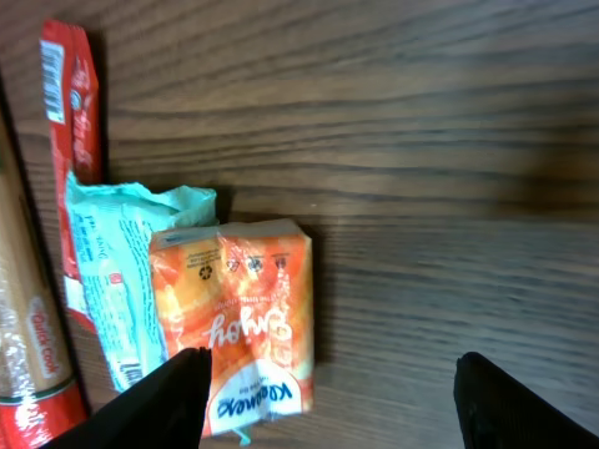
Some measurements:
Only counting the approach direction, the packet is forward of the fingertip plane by 76 millimetres.
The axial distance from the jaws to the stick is 107 millimetres.
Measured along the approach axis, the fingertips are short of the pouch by 43 millimetres.
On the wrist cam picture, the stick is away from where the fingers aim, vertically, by 42 millimetres up.
